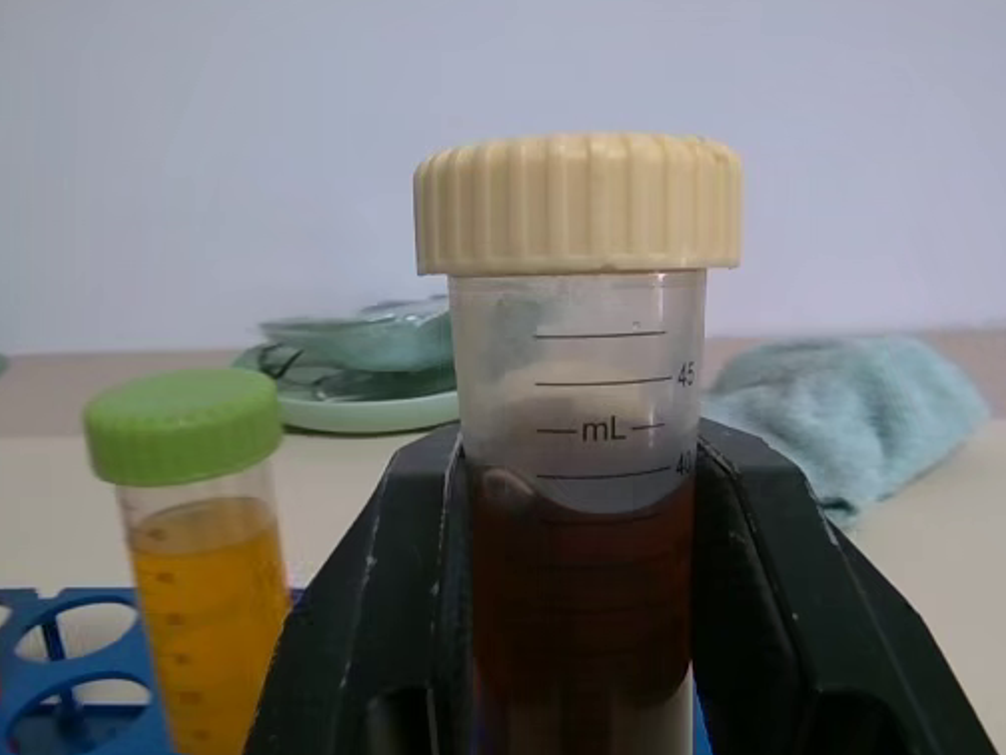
How wide do my fingers need to spread to hold the cream cap located at (609,200)? (Unit: centimeters)
About 1.2 cm across.

Can you measure the cream cap located at (609,200) to the yellow test tube located at (182,442)? (Unit: centimeters)
approx 9.9 cm

Please, the length of the cream cap located at (609,200)? (Unit: centimeters)
About 3.2 cm.

